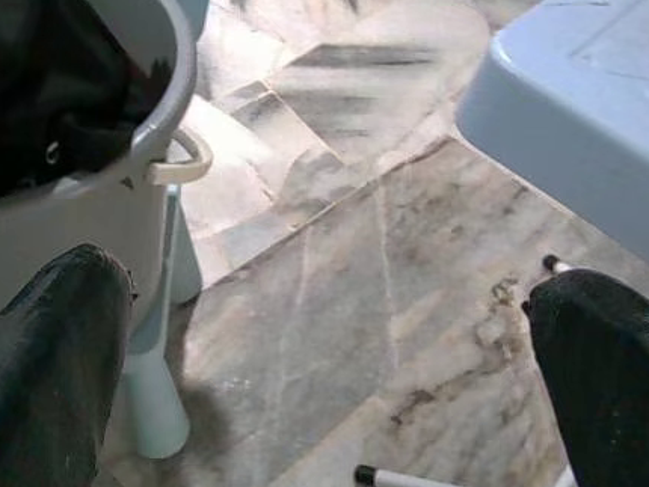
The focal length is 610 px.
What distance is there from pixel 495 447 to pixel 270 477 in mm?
349

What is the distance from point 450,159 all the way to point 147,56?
0.874 meters

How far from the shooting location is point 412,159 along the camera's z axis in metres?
1.267

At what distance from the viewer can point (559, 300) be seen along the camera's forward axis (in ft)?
0.304

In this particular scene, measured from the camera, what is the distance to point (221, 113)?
1252 millimetres

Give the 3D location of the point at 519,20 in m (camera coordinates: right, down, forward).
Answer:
(0.086, -0.099, 0.281)

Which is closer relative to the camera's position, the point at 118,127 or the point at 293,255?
the point at 118,127

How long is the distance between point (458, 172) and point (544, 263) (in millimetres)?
249

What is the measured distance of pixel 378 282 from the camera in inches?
42.37

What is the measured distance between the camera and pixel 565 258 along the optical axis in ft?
3.869

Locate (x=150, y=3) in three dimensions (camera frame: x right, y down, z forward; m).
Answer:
(-0.143, -0.196, 0.496)

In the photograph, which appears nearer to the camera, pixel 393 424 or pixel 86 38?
pixel 86 38

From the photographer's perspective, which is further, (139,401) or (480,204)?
(480,204)

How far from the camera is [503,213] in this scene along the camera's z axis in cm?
122.0

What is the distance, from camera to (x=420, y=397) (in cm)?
96.2

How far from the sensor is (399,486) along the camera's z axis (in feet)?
2.777

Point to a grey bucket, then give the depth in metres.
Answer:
(126, 195), 0.410 metres

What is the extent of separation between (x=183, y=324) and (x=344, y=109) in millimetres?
612
